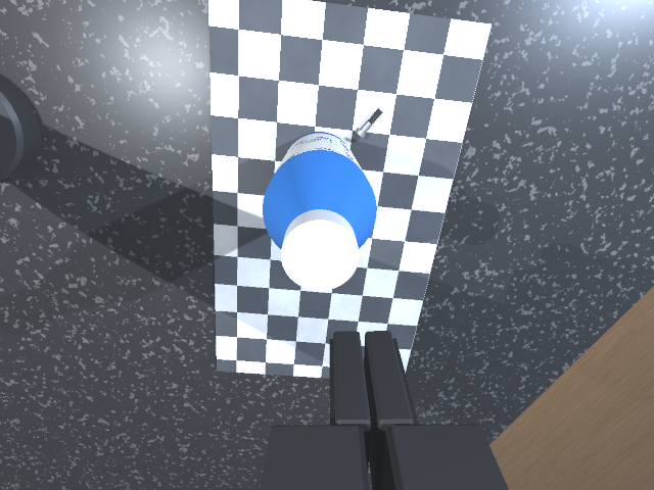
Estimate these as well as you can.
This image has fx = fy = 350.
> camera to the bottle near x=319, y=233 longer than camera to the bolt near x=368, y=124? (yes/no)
No
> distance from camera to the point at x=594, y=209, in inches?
13in
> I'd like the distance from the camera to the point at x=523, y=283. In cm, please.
35cm
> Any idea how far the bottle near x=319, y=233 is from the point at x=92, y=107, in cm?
26cm
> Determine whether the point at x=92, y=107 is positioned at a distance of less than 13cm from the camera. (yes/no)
No
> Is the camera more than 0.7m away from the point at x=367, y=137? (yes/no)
No
